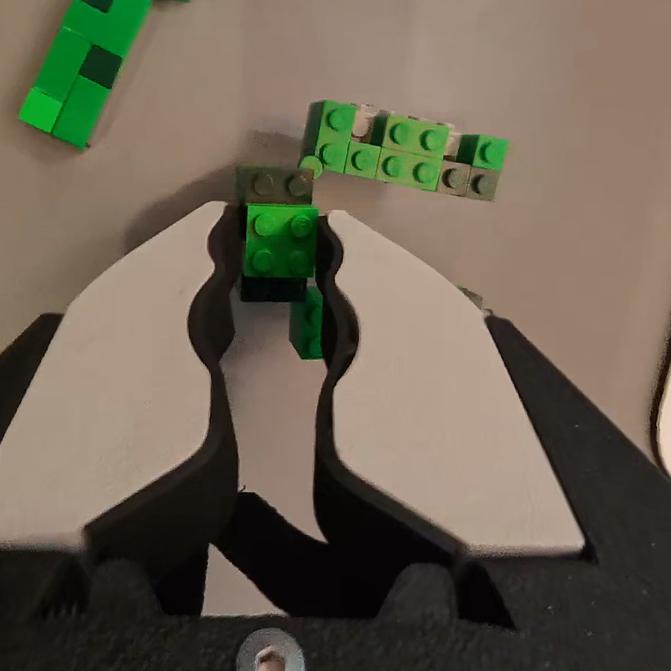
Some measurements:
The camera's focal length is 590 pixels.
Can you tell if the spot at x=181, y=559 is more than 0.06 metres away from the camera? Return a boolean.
True
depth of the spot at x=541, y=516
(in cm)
Close to 7.1 centimetres.
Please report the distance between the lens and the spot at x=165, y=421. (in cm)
7.6 centimetres or so.
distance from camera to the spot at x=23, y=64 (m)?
The camera is 0.136 metres from the spot at x=23, y=64.
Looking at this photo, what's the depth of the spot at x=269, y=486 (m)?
Somewhere near 0.188 metres.
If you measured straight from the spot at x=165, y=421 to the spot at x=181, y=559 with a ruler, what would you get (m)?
Estimated: 0.017 metres.
